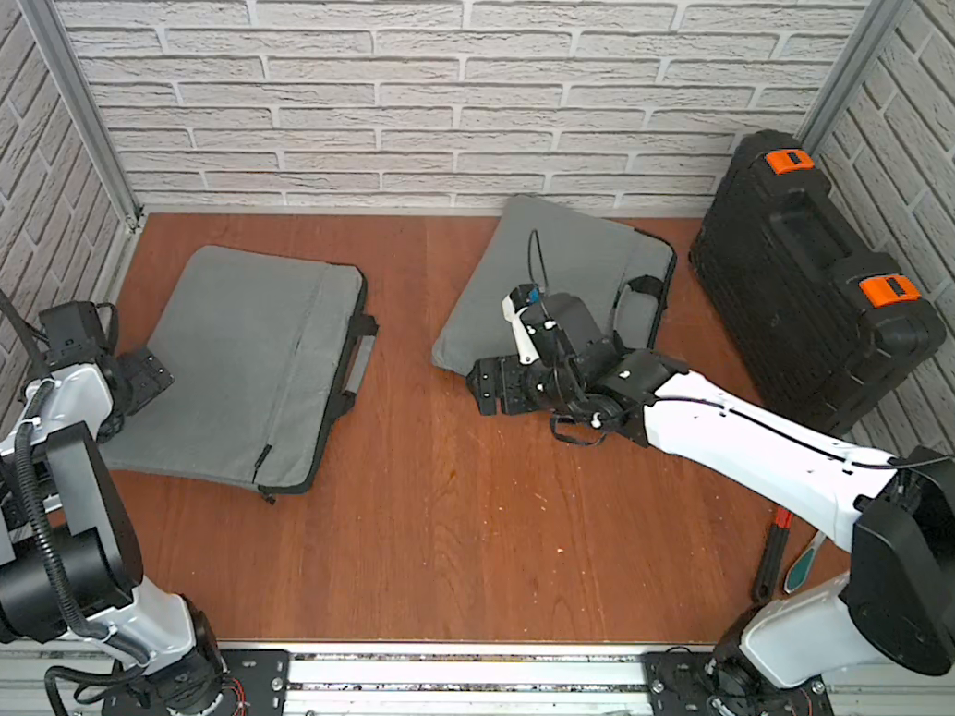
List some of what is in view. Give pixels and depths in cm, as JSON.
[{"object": "black tool case orange latches", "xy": [812, 312], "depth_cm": 85.5}]
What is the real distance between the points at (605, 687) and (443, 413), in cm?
38.7
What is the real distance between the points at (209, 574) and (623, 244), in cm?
81.9
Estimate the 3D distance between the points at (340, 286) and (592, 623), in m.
0.59
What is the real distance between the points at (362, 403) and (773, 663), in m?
0.58
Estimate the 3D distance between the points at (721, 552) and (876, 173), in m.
0.59
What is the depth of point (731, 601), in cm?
82.2
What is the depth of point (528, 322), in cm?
67.1
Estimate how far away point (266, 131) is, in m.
1.14
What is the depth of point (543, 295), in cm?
76.8
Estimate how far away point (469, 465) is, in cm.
92.9
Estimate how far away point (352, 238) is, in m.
1.20
